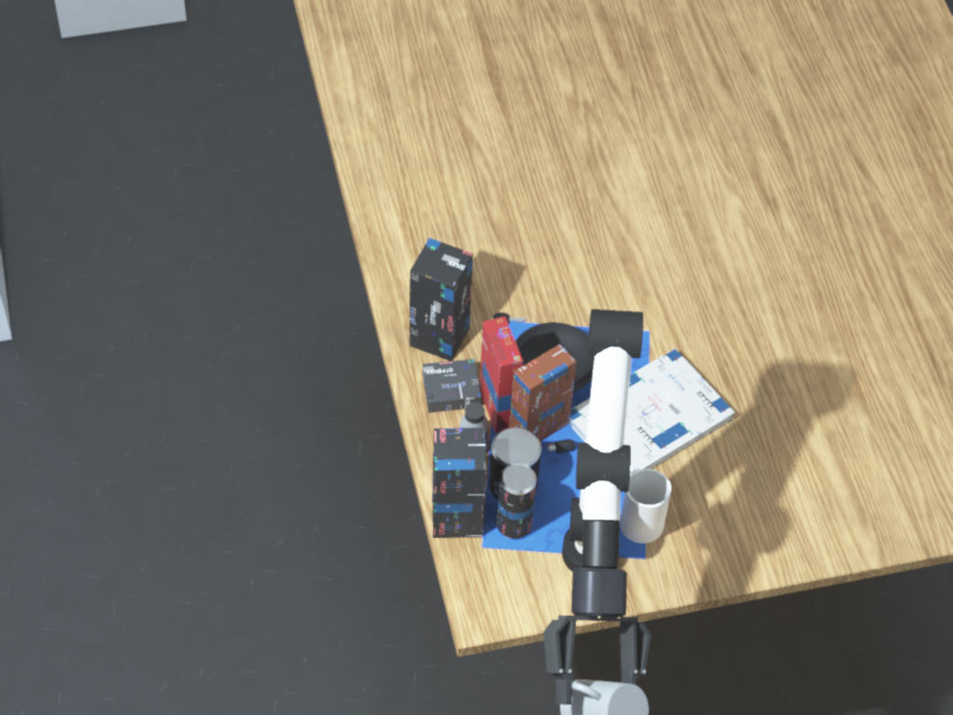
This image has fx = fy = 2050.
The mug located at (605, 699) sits 2.65 m from the camera.
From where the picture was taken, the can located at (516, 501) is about 2.97 m away.
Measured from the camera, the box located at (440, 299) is 3.13 m away.
